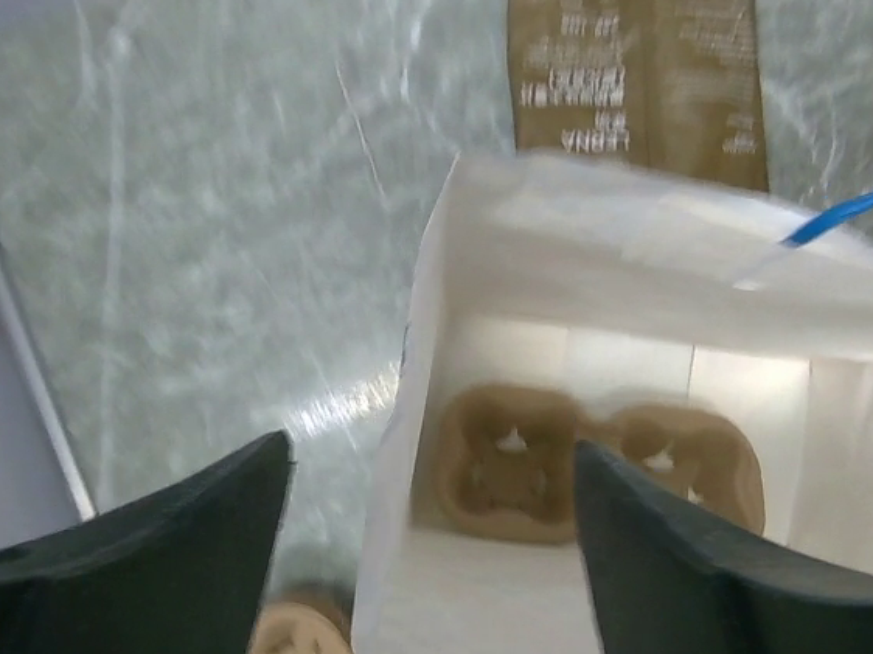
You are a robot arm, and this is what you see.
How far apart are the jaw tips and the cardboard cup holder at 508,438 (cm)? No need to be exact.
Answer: 30
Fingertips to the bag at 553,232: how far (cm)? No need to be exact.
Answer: 11
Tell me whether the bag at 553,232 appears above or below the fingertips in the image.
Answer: above
